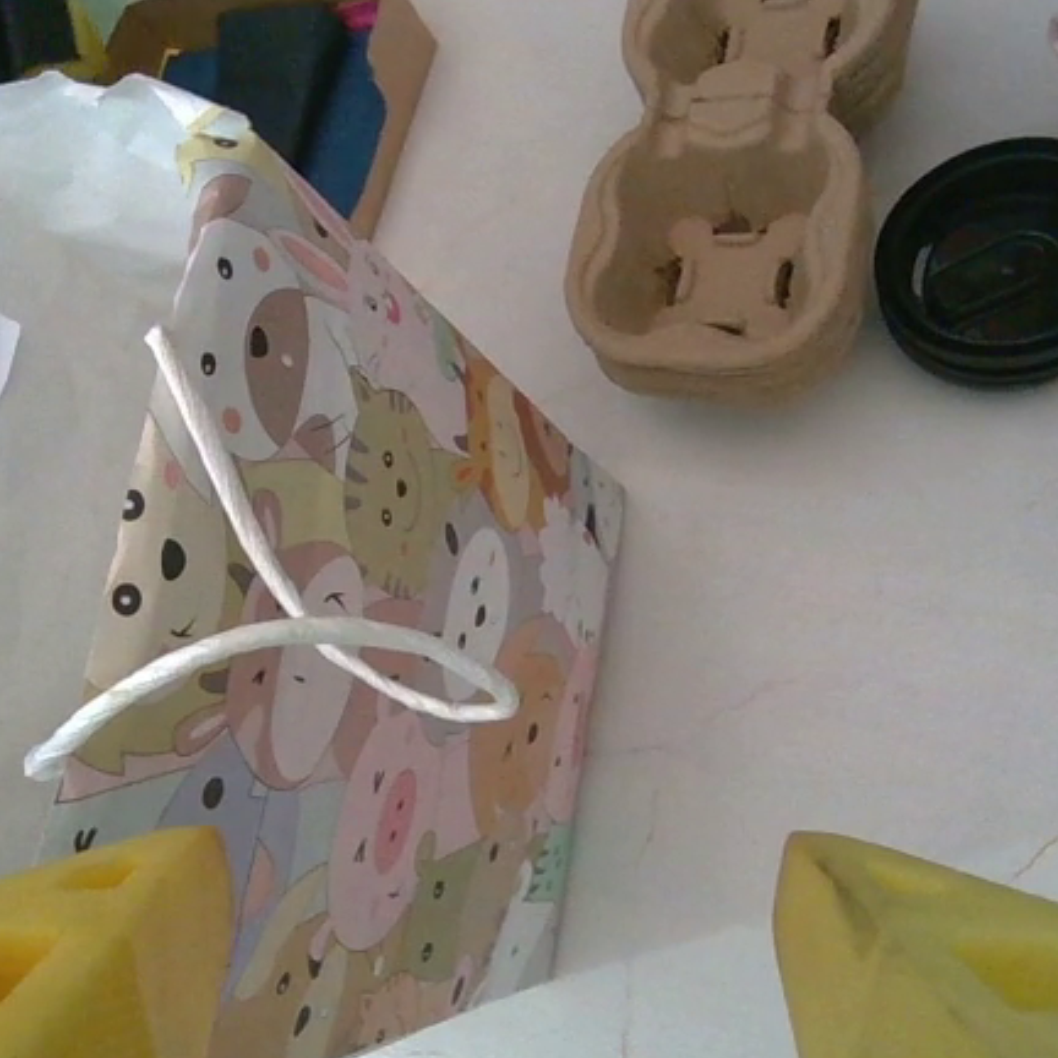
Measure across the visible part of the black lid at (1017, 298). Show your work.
Physical span ~ 9.1 cm
Edge pixels: (1017, 140), (1017, 385)
Span in pixels = 385 - 140 = 245 px
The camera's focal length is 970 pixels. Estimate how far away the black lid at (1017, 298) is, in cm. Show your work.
Distance = focal length * physical span / span in pixels = 970 * 9.1 / 245 = 36.0 cm
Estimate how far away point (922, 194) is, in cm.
36.3
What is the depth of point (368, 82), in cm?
54.3
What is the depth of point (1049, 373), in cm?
34.1
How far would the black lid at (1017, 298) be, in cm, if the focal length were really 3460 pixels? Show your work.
Distance = focal length * physical span / span in pixels = 3460 * 9.1 / 245 = 128.5 cm
